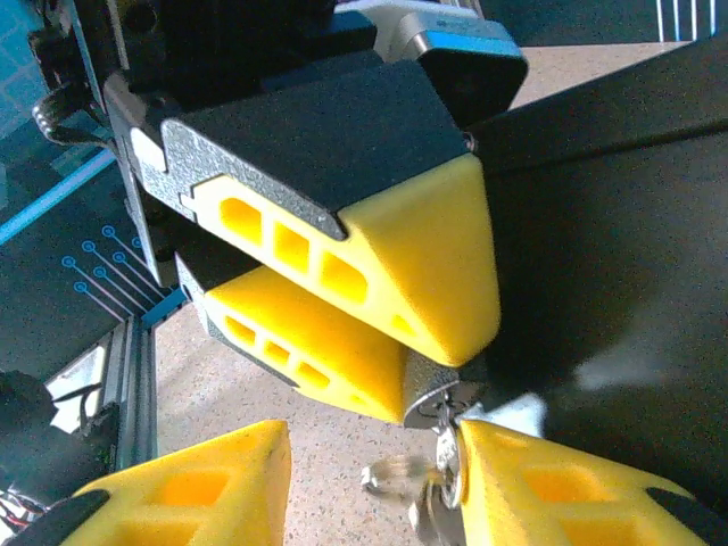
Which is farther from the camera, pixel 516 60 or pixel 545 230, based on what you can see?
pixel 516 60

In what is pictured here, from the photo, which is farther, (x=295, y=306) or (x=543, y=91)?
(x=543, y=91)

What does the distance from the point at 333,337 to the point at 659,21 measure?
0.583 metres

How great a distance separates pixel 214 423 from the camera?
42.9cm

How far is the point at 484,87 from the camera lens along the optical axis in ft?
0.489

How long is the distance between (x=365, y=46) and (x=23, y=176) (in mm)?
670

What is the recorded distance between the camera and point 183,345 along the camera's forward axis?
22.54 inches

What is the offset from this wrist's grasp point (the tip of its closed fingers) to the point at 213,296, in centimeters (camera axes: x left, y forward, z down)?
(4.1, 2.4, -3.0)

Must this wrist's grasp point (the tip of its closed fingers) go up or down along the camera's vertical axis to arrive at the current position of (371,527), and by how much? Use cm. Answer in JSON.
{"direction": "down", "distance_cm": 12.3}

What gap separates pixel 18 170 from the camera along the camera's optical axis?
1.939 ft

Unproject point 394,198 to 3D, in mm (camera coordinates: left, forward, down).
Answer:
(-5, 78, -14)

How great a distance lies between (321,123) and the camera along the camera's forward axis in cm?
8.5

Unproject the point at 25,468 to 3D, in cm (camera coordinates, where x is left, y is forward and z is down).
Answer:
(30.5, 39.5, 17.1)

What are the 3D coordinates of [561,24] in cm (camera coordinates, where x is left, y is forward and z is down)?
(-26.7, 60.2, -34.6)

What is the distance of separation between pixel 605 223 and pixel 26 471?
50.6 centimetres

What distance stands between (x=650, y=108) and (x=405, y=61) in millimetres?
54

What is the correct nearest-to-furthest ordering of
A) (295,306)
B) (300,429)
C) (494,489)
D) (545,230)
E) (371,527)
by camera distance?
(494,489) → (545,230) → (295,306) → (371,527) → (300,429)

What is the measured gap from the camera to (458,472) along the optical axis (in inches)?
3.47

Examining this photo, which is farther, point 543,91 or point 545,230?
point 543,91

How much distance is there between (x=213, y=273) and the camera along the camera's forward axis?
0.120 metres

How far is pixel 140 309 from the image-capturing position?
0.733m

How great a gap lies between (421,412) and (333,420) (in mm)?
270

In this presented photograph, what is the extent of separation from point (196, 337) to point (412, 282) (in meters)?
0.544

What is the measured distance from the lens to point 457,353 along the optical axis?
0.280 ft

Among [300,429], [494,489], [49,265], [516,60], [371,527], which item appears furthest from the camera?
[49,265]

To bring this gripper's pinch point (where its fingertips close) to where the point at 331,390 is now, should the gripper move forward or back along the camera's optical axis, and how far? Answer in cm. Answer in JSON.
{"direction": "forward", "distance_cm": 2.7}

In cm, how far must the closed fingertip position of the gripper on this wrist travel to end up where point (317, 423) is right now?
28.5
